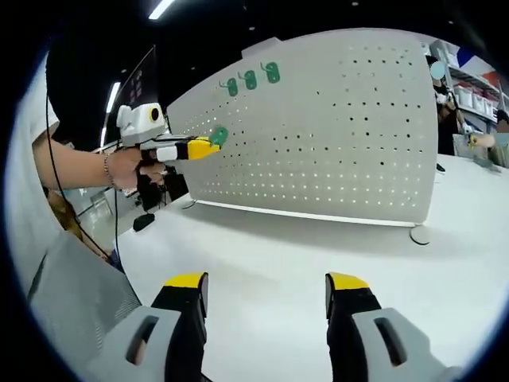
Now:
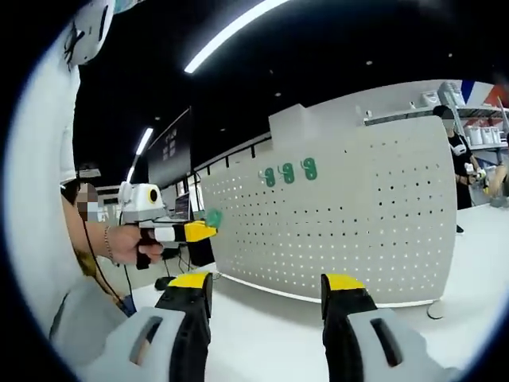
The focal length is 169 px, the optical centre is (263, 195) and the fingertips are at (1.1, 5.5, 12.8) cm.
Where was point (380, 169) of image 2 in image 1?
[350, 80]
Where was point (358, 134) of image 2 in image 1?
[324, 41]
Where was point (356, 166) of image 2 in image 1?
[322, 71]
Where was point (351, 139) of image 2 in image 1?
[317, 44]
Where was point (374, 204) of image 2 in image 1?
[344, 119]
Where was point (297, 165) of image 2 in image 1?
[259, 70]
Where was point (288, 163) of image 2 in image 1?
[250, 71]
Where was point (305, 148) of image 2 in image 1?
[267, 54]
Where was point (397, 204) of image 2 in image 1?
[370, 121]
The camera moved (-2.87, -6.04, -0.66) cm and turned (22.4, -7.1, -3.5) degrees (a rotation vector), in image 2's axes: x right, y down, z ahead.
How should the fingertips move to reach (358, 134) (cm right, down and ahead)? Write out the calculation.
Match in image 1: (324, 41)
Lens distortion: too large to triangulate
Depth ≈ 26.2 cm
Right of the camera ≈ 17.4 cm
Down from the camera ≈ -11.3 cm
From the fingertips = (right, down, depth) - fingertips = (17.4, -11.3, 26.2) - (1.1, 5.5, 12.8) = (16.3, -16.8, 13.4) cm
Would closing now pinch that exact spot? no
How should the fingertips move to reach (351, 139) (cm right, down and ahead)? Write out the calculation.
Match in image 1: (317, 44)
Lens distortion: too large to triangulate
Depth ≈ 27.0 cm
Right of the camera ≈ 16.3 cm
Down from the camera ≈ -10.4 cm
From the fingertips = (right, down, depth) - fingertips = (16.3, -10.4, 27.0) - (1.1, 5.5, 12.8) = (15.2, -15.9, 14.2) cm
Would closing now pinch that exact spot? no
